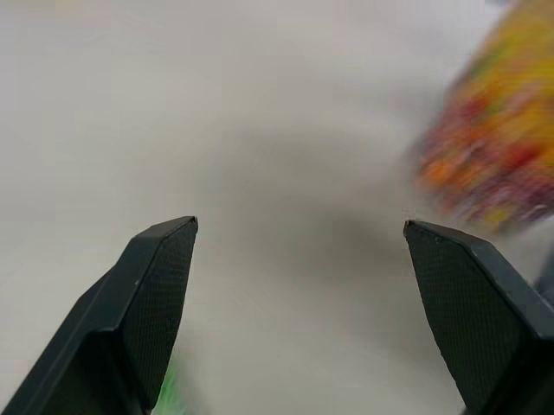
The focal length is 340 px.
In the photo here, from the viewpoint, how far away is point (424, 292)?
91mm

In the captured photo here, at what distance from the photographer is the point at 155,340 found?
7.0 cm

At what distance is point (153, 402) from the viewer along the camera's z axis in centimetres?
7.0

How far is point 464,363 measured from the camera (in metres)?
0.071

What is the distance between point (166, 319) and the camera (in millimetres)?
77

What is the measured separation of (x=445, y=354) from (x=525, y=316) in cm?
2.6

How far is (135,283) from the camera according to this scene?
0.207ft

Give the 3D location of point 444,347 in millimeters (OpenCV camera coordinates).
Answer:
(39, 33, 79)

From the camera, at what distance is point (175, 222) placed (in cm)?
9.4

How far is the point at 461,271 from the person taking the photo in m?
0.073

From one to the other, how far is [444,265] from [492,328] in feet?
0.064

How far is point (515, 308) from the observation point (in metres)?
0.059

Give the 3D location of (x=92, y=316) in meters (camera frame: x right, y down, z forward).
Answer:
(-0.032, 0.019, 0.058)

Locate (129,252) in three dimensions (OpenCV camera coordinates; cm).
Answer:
(-3.0, 0.9, 7.0)
